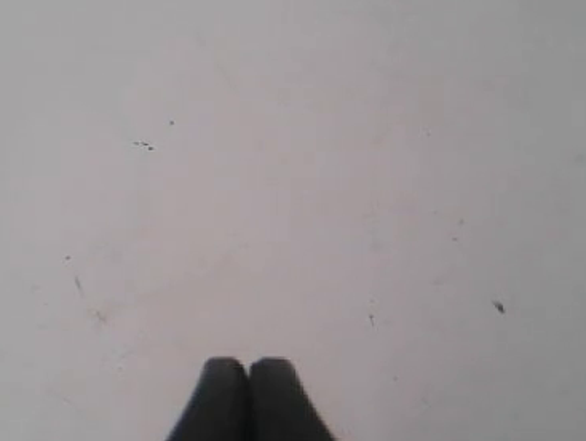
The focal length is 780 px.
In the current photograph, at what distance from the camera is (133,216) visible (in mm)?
310

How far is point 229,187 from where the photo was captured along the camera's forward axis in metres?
0.317

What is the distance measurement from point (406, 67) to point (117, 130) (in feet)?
0.428

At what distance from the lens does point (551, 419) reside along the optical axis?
0.261m

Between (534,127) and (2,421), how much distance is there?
0.235 m

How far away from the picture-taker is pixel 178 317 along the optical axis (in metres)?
0.284

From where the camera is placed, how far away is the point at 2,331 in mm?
283

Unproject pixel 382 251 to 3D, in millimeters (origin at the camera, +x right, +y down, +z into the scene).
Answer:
(33, 12, 297)

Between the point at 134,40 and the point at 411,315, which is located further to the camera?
the point at 134,40

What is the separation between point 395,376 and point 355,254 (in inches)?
1.94

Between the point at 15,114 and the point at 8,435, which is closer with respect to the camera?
the point at 8,435

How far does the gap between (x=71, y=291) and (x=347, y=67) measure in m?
0.157

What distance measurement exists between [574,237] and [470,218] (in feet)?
0.121

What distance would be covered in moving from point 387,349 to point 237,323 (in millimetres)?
53

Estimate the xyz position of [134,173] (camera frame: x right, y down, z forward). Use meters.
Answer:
(-0.066, -0.020, 0.322)

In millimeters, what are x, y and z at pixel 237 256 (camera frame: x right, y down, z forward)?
(-21, 14, 298)

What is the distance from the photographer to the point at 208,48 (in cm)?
36.6

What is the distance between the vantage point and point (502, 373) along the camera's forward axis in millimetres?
270

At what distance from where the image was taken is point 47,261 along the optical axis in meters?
0.299

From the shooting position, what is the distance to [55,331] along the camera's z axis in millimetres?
283
